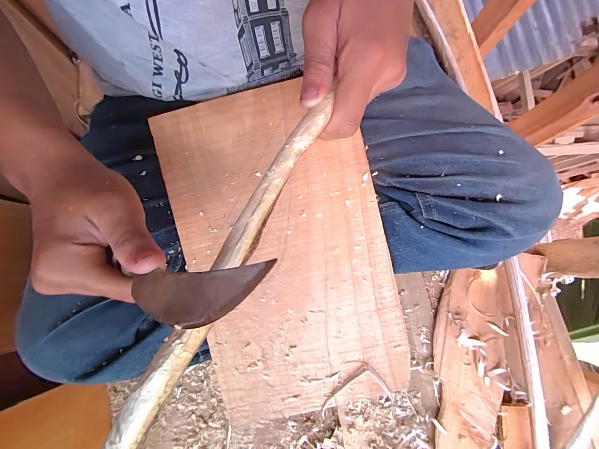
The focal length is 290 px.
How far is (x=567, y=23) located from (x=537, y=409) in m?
1.986

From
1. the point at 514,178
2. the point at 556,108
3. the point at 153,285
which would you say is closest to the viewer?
the point at 153,285

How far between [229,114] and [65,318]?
23.9 centimetres

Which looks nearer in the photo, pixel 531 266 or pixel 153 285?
pixel 153 285

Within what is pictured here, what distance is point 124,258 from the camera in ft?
0.491

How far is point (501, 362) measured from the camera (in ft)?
1.382

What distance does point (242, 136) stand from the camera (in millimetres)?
282

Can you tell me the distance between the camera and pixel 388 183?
28.7 centimetres

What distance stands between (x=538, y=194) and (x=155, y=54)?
36.4 centimetres

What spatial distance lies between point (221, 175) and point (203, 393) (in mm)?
341

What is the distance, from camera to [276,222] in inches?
11.21

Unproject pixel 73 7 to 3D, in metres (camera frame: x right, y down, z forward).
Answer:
(-0.187, -0.180, 0.238)

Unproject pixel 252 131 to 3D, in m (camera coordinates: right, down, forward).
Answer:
(-0.047, -0.091, 0.282)

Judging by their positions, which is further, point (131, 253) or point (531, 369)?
point (531, 369)

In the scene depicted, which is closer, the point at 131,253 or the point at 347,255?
the point at 131,253

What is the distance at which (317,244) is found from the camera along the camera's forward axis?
0.282 metres

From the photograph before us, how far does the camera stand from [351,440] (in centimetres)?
41.8

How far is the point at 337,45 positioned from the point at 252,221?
122 millimetres

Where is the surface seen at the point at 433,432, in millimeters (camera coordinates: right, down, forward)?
(194, 301, 416)

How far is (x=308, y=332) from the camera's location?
0.289 meters

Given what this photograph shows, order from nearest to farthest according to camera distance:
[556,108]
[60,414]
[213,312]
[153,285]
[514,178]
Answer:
[213,312] → [153,285] → [514,178] → [60,414] → [556,108]

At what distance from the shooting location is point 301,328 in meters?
0.290

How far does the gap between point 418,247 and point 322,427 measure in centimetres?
32.2
